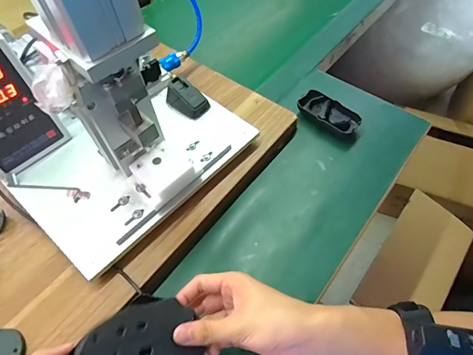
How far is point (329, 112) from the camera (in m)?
0.63
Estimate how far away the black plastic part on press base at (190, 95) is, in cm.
58.1
